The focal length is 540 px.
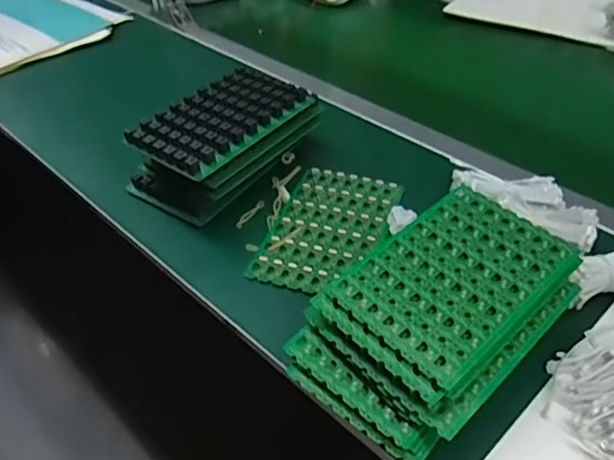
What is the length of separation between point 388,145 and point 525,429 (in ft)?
1.317

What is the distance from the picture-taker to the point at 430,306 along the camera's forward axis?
414 millimetres

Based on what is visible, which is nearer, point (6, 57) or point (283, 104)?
point (283, 104)

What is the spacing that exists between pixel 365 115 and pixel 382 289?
0.391 meters

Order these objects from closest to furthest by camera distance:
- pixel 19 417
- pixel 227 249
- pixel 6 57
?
pixel 227 249 → pixel 6 57 → pixel 19 417

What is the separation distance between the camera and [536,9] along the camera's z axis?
3.260ft

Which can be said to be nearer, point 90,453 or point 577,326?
point 577,326

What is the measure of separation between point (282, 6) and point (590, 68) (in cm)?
58.9

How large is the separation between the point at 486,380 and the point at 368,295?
106mm

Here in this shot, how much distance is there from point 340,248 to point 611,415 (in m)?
0.280

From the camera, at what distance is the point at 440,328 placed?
0.399 meters

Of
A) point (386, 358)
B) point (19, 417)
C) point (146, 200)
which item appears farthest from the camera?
point (19, 417)

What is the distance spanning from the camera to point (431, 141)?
0.698 m

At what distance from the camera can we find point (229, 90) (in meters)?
0.625

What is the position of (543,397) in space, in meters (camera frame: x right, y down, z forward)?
(0.194, 0.138, 0.440)

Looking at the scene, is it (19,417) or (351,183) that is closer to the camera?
(351,183)

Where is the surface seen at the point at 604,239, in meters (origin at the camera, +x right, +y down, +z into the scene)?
(0.327, 0.010, 0.586)

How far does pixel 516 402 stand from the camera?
43.6 cm

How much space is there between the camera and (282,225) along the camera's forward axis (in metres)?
0.586

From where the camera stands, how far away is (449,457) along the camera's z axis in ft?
1.317

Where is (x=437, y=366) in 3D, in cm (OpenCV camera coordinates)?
(9.1, 9.5, 37.7)

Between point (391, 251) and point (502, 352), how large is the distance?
0.386 ft

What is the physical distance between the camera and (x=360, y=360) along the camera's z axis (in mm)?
404
